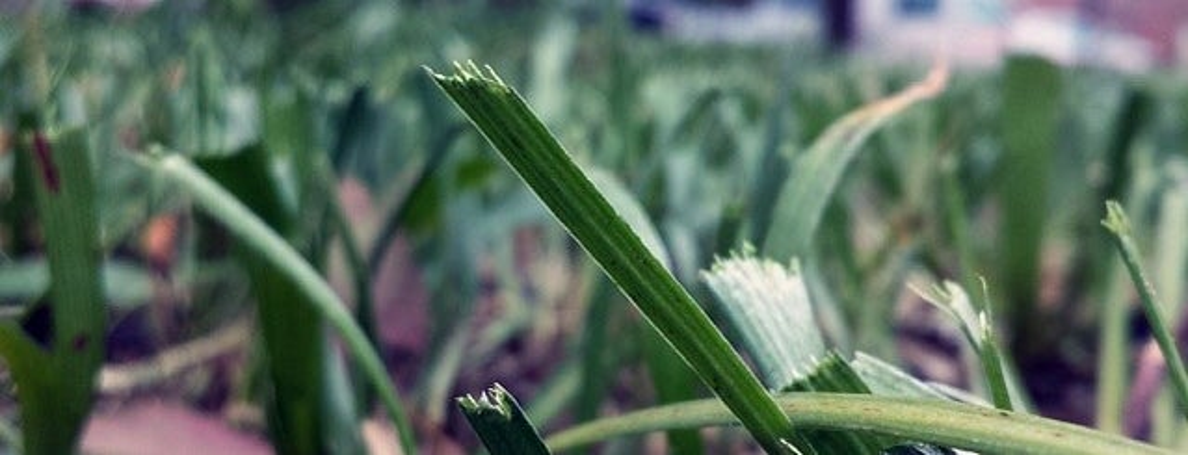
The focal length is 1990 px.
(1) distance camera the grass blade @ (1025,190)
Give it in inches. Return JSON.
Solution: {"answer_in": 14.2}
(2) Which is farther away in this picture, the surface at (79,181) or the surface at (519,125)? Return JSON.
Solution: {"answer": "surface at (79,181)"}
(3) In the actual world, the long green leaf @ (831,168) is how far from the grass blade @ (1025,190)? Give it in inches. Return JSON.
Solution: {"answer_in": 4.8}
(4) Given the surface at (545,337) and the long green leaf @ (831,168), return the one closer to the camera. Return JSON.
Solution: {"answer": "long green leaf @ (831,168)"}
